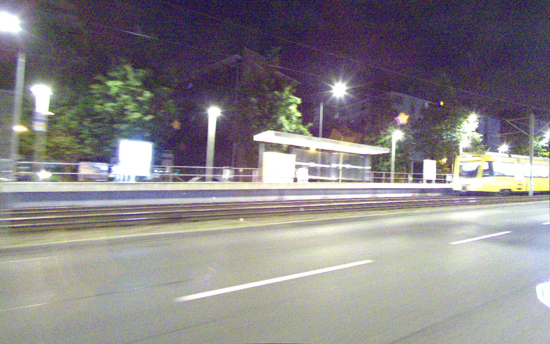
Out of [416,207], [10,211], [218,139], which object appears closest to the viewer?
[10,211]

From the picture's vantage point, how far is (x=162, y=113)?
25.0 metres

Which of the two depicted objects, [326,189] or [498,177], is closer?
[326,189]

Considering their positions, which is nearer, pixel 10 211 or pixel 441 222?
pixel 441 222

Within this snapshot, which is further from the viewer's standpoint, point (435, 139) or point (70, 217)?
point (435, 139)

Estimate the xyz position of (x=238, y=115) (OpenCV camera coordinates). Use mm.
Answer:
(-3971, -5718, 28768)

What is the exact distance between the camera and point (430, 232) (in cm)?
720

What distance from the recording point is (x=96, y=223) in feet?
25.9

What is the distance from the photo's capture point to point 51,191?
12.5m

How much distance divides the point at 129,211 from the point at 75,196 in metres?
5.43

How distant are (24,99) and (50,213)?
25.8m

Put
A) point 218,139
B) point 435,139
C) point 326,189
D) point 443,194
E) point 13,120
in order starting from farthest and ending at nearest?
1. point 218,139
2. point 435,139
3. point 13,120
4. point 443,194
5. point 326,189

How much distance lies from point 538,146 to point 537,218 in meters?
67.7

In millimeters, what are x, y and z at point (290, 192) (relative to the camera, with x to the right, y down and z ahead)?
(843, 1167, 18466)

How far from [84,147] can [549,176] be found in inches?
1889

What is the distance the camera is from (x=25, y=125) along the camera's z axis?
1053 inches

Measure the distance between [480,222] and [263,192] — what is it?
1128cm

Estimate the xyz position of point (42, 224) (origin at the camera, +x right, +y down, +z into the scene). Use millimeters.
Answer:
(-6066, 1247, 7297)

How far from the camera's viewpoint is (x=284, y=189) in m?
18.3

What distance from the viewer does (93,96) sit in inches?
1078

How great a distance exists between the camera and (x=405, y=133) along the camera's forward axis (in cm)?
4008

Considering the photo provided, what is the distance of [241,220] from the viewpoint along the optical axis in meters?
8.42

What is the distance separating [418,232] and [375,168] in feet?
124
